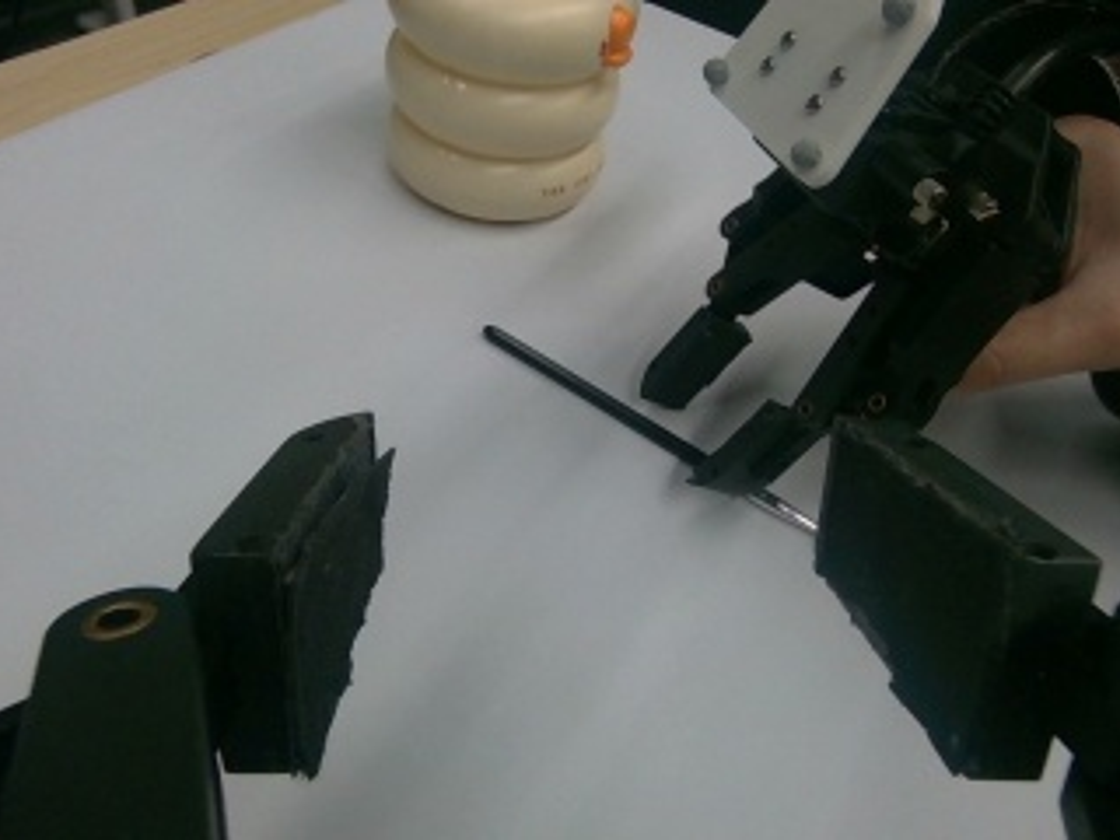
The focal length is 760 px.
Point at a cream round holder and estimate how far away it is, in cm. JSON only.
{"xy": [502, 64], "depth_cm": 28.2}
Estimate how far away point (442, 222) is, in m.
0.34
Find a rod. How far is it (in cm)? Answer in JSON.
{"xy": [764, 498], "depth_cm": 26.1}
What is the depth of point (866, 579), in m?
0.09
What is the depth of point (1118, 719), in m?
0.06
